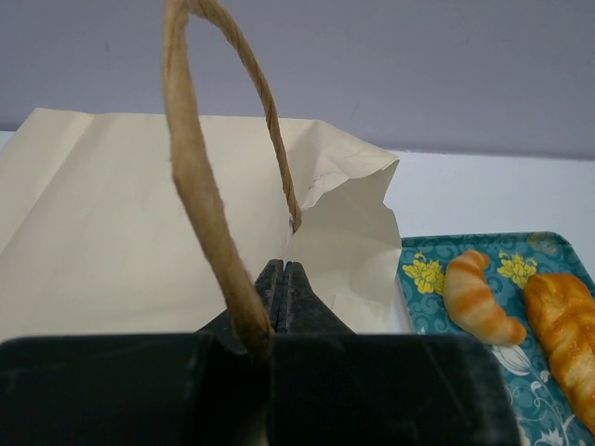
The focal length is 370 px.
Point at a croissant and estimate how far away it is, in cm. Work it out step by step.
Position in the image: (469, 302)
Edge pixels: (454, 259), (498, 344)
Apparent size = √((498 − 454)² + (344 − 259)²) = 96 px
Real size ≈ 10.2 cm
Distance = focal length × real size / apparent size = 370 × 10.2 / 96 = 39.3 cm
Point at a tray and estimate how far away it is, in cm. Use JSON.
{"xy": [546, 418], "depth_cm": 37.1}
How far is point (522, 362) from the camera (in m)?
0.401
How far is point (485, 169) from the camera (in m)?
0.574
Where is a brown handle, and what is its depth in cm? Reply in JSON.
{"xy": [192, 172], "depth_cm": 4.1}
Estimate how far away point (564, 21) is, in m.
0.419
